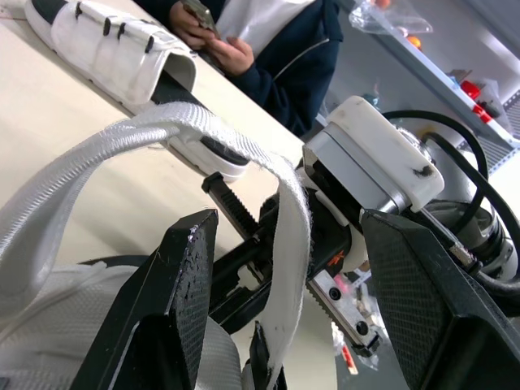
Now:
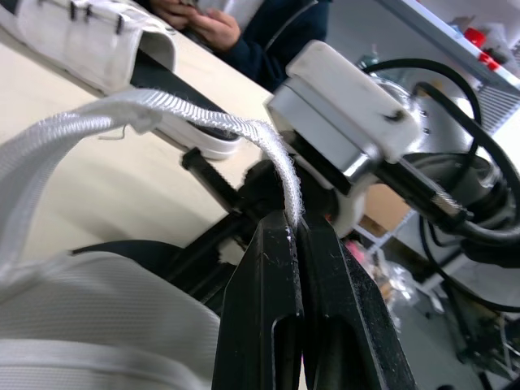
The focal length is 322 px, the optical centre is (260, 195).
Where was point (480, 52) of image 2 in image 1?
[475, 104]
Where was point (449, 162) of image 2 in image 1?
[453, 210]
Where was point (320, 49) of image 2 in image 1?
[358, 104]
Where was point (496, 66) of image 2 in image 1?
[489, 119]
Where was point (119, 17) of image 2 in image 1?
[150, 38]
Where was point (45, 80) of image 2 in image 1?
[71, 87]
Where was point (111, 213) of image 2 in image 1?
[124, 224]
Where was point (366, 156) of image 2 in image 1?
[393, 203]
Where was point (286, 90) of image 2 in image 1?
[324, 135]
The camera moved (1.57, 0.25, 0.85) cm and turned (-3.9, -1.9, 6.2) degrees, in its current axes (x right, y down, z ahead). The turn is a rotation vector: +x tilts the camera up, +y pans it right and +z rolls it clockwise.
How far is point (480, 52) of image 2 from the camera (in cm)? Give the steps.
Same point in image 1: (475, 104)
Lens distortion: small
Without the rotation = (475, 104) rotated by (3.9, 1.9, -6.2) degrees = (483, 53)
Parallax in x = 483 − 480 = 3 px, too small to triangulate
Estimated depth ≈ 127.8 cm
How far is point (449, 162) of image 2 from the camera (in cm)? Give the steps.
Same point in image 1: (453, 210)
Lens distortion: small
Without the rotation = (453, 210) rotated by (3.9, 1.9, -6.2) degrees = (467, 166)
Parallax in x = 467 − 449 = 18 px
Pixels from centre = 467 − 260 = 207 px
Depth = (focal length × move right − pixels from centre × move ahead) ÷ parallax = (322 × 1.57 − 207 × 0.85) ÷ 18 = (505.54 − 175.95) ÷ 18 = 329.59 ÷ 18 = 18.3 cm
